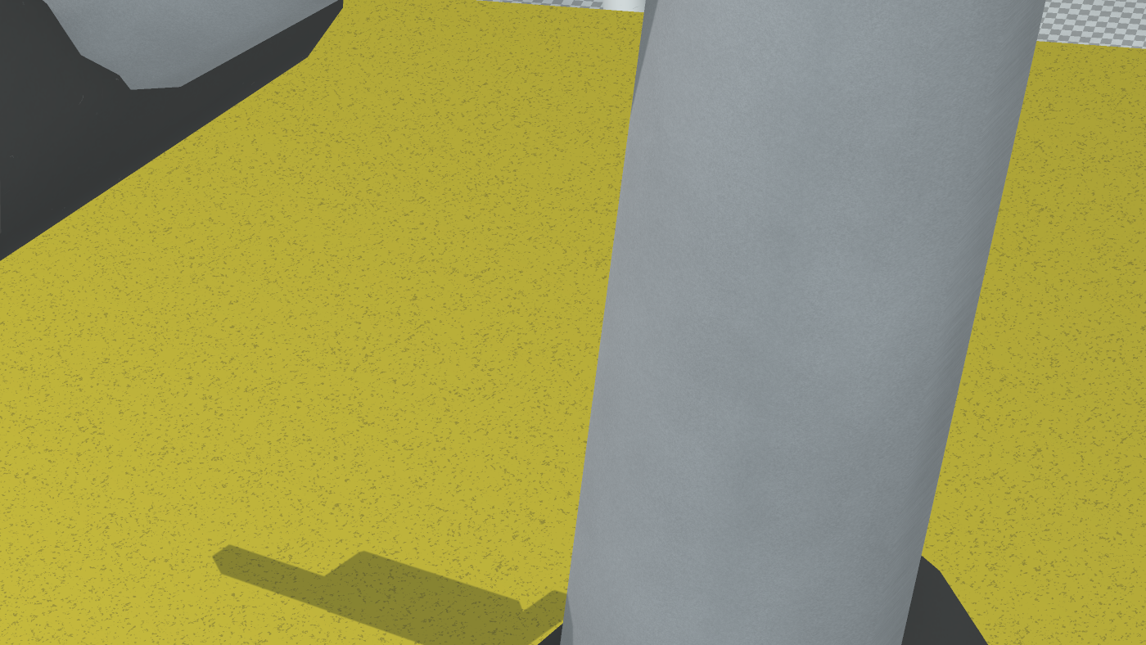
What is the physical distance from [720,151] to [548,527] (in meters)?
0.518

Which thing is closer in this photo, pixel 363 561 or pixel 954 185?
pixel 954 185

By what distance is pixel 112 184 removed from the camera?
82.3 centimetres

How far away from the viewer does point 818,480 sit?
759mm

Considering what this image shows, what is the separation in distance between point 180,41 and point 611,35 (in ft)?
2.324

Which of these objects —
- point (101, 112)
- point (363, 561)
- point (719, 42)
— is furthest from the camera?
point (363, 561)

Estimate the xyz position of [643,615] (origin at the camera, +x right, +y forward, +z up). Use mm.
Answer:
(15, 798, -62)

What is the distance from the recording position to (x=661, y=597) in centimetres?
79.0

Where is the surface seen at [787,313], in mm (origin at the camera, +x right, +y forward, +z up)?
(41, 727, 2)

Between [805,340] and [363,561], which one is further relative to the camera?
[363,561]

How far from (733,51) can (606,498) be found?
0.435 ft

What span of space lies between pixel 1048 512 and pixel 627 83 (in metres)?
0.315

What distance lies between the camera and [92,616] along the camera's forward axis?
1200 millimetres

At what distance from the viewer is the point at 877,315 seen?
0.729 metres

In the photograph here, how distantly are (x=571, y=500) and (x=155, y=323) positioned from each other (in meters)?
0.192

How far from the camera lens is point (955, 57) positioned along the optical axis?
2.263 ft

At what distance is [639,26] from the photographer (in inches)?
58.14

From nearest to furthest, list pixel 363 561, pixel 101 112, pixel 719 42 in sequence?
1. pixel 719 42
2. pixel 101 112
3. pixel 363 561

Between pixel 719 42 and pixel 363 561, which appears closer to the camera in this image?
pixel 719 42

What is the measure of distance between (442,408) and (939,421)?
1.701 feet

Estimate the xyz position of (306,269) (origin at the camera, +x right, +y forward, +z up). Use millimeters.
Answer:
(-96, 1355, 19)

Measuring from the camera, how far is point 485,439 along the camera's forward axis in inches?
49.59

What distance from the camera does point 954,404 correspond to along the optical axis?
77.6 cm
